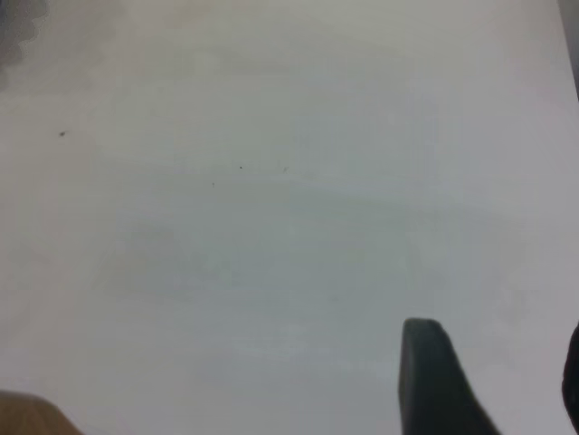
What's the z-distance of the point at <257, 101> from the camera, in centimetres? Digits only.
57.5

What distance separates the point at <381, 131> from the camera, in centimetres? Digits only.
55.8

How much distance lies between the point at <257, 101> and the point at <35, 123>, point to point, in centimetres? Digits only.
22.1

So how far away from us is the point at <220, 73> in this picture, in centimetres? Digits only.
59.4

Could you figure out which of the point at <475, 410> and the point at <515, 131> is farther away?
point at <515, 131>

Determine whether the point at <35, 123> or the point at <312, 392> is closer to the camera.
point at <312, 392>

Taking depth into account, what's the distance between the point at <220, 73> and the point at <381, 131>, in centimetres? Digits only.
18.4

